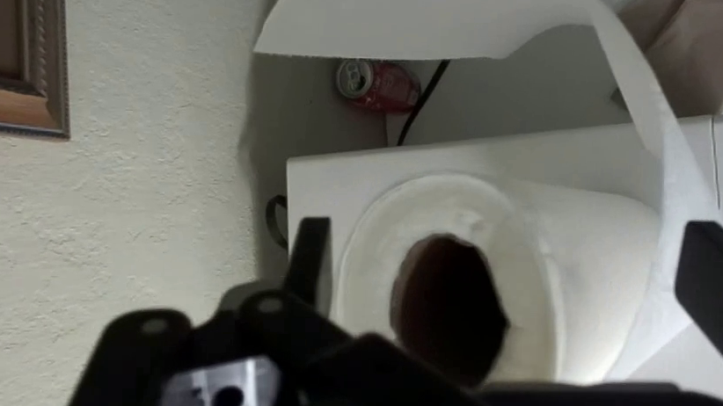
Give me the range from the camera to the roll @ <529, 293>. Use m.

Somewhere near 0.191 m.

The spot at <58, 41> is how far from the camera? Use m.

Roughly 0.486 m from the viewpoint.

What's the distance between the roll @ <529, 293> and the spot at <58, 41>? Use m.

0.431 m or so.

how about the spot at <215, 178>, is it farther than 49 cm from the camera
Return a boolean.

true

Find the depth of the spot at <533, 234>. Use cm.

19.1 cm or so.

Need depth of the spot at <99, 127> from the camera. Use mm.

Its depth is about 517 mm.

